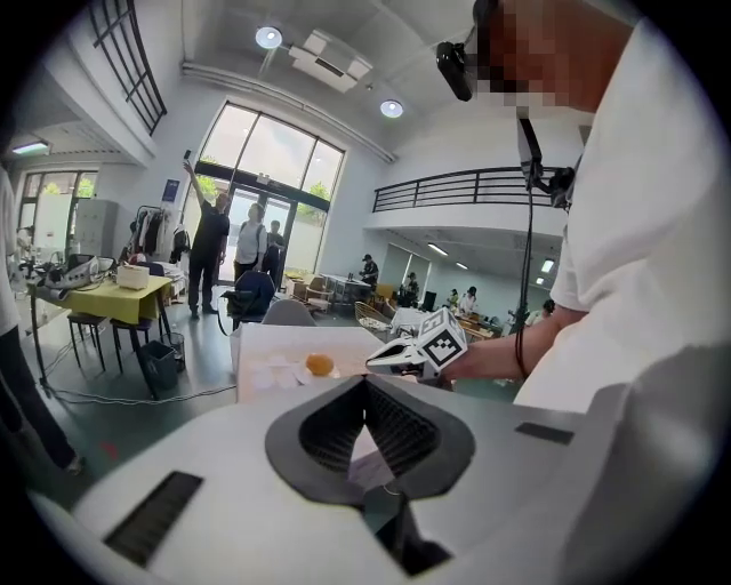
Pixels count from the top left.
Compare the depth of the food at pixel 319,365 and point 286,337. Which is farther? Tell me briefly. Point 286,337, it's more distant.
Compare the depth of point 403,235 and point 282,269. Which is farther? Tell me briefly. Point 403,235, it's more distant.
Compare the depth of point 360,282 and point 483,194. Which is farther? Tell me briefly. Point 360,282, it's more distant.
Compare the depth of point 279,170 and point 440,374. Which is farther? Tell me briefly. Point 279,170, it's more distant.
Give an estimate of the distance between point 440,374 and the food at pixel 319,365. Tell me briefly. 39 centimeters or so.
